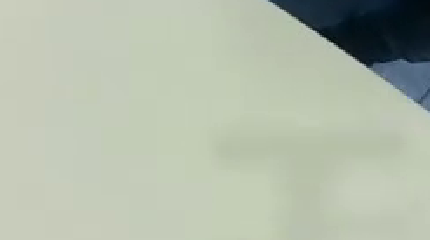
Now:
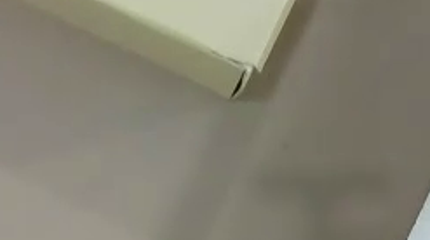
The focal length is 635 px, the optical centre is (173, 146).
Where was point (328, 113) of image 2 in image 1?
out of view
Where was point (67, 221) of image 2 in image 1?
out of view
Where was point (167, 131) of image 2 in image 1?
out of view
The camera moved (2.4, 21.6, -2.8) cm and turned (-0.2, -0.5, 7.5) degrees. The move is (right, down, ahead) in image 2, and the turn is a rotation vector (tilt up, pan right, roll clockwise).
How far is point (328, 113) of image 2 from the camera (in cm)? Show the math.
Match in image 1: out of view, so can't triangulate
Depth by eye ~ 39.4 cm
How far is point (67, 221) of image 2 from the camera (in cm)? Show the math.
Match in image 1: out of view, so can't triangulate
Depth by eye ~ 42.8 cm
